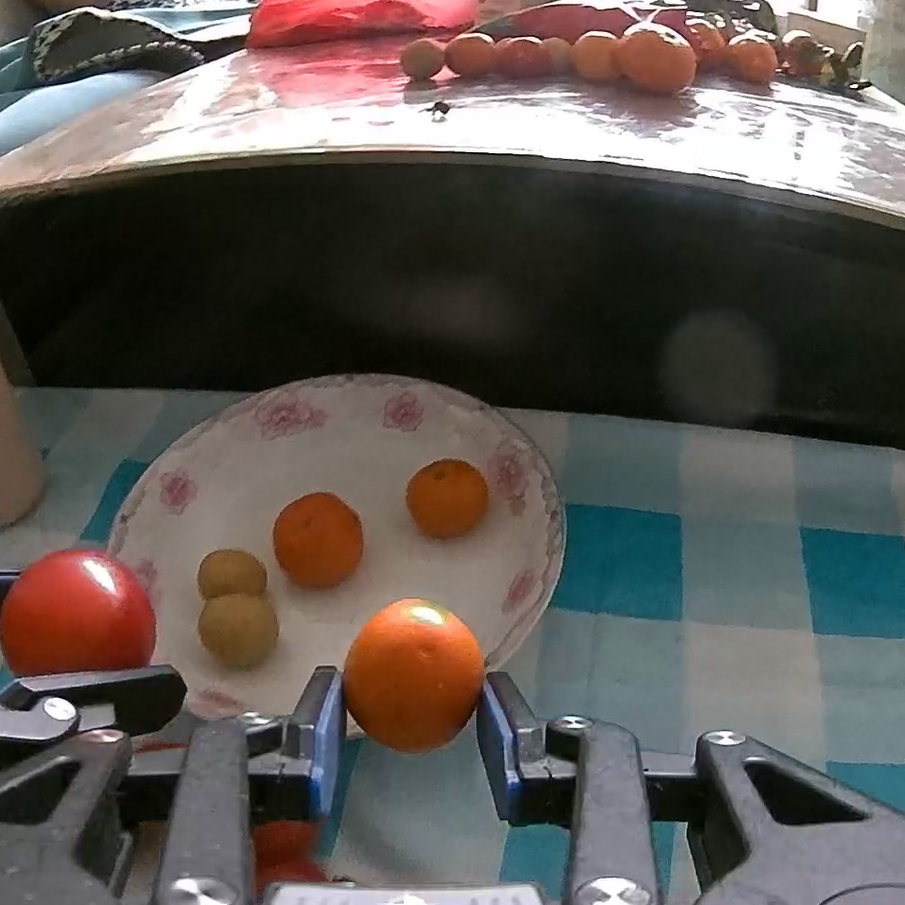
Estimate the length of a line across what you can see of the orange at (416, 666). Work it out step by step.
Actual span ≈ 3.0 cm
Endpoints: (385, 746), (440, 607)
Span in the image = sqrt((440 - 385)^2 + (746 - 607)^2) = 149 px
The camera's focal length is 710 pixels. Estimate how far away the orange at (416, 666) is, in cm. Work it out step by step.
Distance from the camera = focal length * actual span / span in the image = 710 * 3.0 / 149 = 14.3 cm
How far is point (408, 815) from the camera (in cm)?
22.0
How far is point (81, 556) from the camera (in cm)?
16.5
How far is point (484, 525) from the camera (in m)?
0.29
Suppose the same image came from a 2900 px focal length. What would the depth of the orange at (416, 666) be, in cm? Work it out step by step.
Distance from the camera = focal length * actual span / span in the image = 2900 * 3.0 / 149 = 58.4 cm
